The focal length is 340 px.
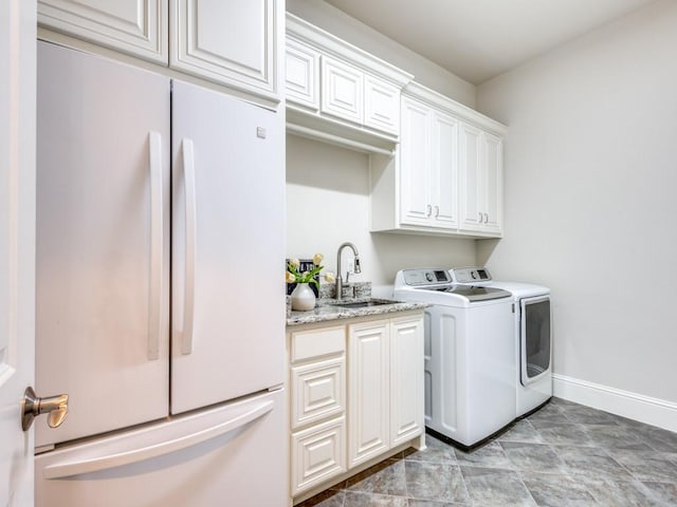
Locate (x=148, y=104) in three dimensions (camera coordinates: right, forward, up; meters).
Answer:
(-0.58, 1.02, 0.46)

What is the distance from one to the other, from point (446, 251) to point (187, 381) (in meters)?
2.61

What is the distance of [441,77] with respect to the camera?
10.4 ft

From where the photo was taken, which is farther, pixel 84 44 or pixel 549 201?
pixel 549 201

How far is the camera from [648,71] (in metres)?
2.40

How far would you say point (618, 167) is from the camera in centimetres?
253

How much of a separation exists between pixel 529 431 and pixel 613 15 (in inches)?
121

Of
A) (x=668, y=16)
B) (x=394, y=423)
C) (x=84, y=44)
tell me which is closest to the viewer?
(x=84, y=44)

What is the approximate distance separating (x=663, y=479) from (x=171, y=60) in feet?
9.75

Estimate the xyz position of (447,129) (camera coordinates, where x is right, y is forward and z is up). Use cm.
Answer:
(87, 267, 99)

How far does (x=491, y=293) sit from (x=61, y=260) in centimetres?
229

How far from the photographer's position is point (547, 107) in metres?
2.91

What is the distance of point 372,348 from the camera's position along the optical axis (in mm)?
1787

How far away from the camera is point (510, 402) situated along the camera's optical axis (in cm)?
229

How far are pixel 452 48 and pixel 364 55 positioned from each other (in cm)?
126

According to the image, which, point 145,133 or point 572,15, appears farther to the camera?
point 572,15

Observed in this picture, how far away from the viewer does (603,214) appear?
260 centimetres

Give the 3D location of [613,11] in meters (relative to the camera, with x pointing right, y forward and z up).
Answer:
(1.99, 2.43, 1.76)

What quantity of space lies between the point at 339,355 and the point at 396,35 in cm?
252

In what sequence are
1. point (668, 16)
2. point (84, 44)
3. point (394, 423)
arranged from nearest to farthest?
point (84, 44) → point (394, 423) → point (668, 16)

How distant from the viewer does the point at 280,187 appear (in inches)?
51.9

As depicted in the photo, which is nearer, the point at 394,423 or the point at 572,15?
the point at 394,423

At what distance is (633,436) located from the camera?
2.18 m
